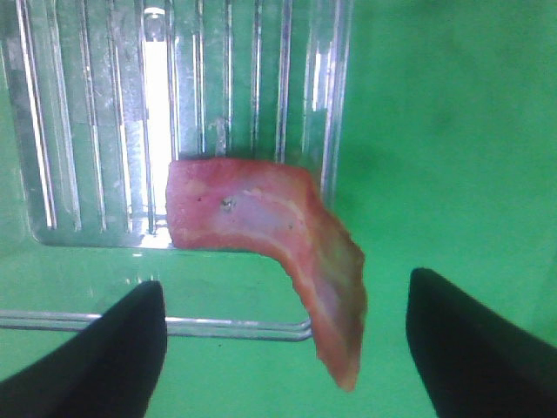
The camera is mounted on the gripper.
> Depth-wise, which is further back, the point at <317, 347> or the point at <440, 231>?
point at <440, 231>
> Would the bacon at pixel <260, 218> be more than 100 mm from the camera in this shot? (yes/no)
yes
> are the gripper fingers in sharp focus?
no, the dark fingers at the bottom look blurry.
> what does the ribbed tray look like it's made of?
it looks like clear, see-through plastic.
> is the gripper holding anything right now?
no, the dark fingers look open and don't seem to be gripping anything.
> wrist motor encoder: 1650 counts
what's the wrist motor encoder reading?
the wrist motor encoder reads 1650 counts.
